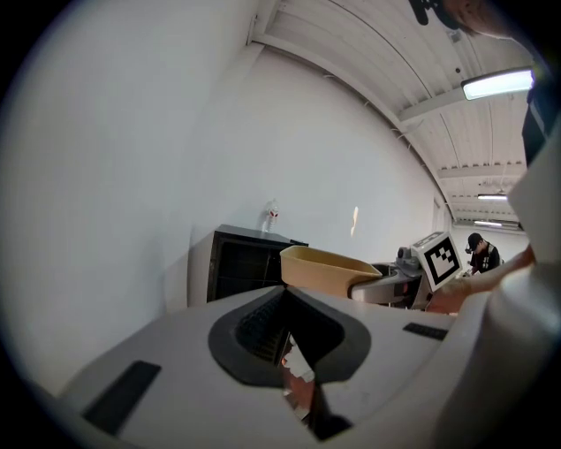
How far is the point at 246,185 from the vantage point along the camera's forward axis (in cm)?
82.8

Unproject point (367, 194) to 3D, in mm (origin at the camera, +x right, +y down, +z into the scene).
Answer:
(881, -297, 1181)

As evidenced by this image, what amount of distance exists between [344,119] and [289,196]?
102.1 centimetres

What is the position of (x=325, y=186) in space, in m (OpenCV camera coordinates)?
(0.361, -0.309, 1.011)

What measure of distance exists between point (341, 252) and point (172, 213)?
1.308 metres

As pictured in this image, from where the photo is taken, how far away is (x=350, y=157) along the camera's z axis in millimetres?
1075

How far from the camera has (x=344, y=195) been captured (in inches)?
42.50

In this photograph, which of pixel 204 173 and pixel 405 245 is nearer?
pixel 204 173

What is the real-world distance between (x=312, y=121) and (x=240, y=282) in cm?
125.0

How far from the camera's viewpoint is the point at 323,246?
105.5 centimetres

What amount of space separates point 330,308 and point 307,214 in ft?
3.092

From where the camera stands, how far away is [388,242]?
136.8 cm

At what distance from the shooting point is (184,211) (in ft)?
2.259

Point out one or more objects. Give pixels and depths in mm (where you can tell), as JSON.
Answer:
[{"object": "person", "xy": [481, 254]}, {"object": "container", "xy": [321, 268], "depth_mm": 179}]

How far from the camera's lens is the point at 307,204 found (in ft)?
3.202

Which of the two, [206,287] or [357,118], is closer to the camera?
[206,287]

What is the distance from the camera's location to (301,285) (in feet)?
0.645

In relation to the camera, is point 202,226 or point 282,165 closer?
point 202,226
